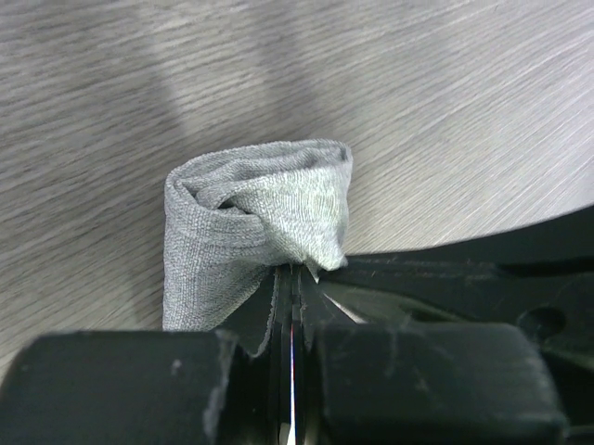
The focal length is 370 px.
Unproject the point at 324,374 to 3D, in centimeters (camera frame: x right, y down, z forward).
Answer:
(0.2, 1.4, 3.3)

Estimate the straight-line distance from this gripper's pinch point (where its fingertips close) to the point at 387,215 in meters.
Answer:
0.076

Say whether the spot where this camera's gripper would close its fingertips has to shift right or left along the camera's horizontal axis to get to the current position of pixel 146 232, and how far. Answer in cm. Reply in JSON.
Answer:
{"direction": "left", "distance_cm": 4.7}

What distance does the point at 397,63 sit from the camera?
0.163 meters

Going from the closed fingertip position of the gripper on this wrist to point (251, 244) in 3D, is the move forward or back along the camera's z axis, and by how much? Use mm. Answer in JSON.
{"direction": "back", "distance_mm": 35}

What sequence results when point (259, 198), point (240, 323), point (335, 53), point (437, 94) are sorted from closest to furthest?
point (240, 323) → point (259, 198) → point (335, 53) → point (437, 94)

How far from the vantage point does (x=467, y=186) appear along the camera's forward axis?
0.794 feet

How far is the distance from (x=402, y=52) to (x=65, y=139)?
138mm

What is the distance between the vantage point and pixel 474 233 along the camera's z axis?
27.4 centimetres

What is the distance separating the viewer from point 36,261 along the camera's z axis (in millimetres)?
105

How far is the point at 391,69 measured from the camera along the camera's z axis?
0.532 feet

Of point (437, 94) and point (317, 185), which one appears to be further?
point (437, 94)

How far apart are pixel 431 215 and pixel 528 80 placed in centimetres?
11.6

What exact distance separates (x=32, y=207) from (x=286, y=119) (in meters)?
0.087

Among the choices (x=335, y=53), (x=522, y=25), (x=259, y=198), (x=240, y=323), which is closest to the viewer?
(x=240, y=323)

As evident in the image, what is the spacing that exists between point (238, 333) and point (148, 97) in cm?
7.5

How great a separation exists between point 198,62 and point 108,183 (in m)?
0.046

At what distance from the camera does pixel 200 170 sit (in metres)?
0.118

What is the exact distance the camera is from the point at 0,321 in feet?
0.344

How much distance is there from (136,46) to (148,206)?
0.047 meters

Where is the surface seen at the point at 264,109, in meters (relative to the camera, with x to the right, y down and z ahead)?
(-0.012, -0.042, 0.132)

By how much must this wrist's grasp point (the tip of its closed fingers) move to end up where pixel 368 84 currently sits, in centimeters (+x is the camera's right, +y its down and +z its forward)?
(3.4, -7.9, 0.8)

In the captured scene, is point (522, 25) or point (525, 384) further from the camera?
point (522, 25)

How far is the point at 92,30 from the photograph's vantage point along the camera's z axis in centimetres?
9.3

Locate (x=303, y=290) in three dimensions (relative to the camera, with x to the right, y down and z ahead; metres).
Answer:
(0.001, 0.019, 0.106)

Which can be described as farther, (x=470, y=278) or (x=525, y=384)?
(x=470, y=278)

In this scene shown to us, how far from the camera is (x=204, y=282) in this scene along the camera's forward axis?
0.379ft
